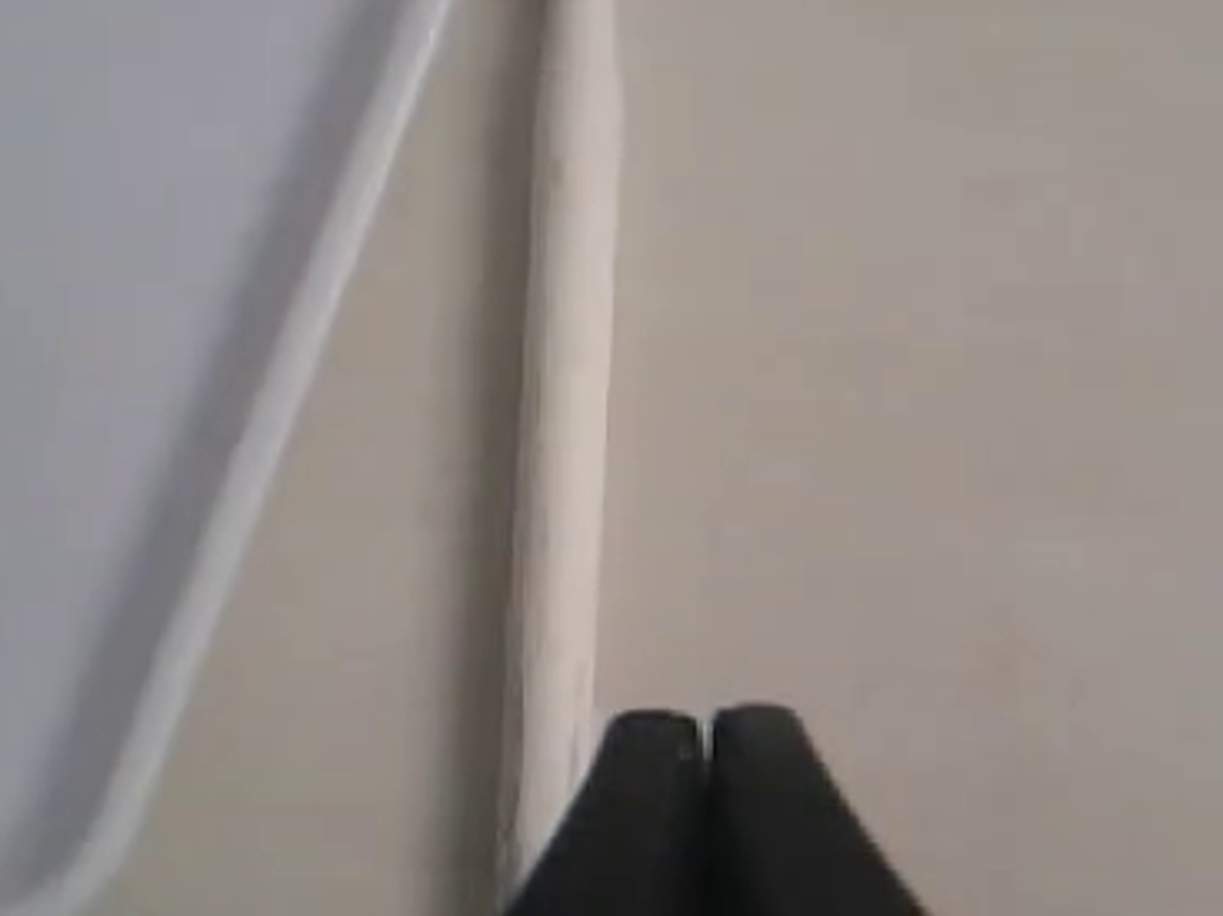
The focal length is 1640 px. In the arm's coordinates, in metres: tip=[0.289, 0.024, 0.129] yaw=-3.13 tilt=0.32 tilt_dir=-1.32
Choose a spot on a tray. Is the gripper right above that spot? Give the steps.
Tray: pixel (351, 241)
Spot straight below the gripper: (753, 549)
Error right in the picture: about -0.066 m
Error up in the picture: about 0.048 m
Picture right, in the arm's axes = (cos(yaw), sin(yaw)) = (cos(-3.13), sin(-3.13)) = (-1.000, -0.012)
Picture up, in the arm's axes = (-sin(yaw), cos(yaw)) = (0.012, -1.000)
Move = error right * picture right + error up * picture up = -0.066 * (-1.000, -0.012) + 0.048 * (0.012, -1.000) = (0.067, -0.047) m
Goal = tip + move = (0.289, 0.024) + (0.067, -0.047) = (0.356, -0.023) m
Length of the move = sqrt(0.067^2 + (-0.047)^2) = 0.082 m
Lined up (within 0.02 m)? 0.082 >= 0.02, so no
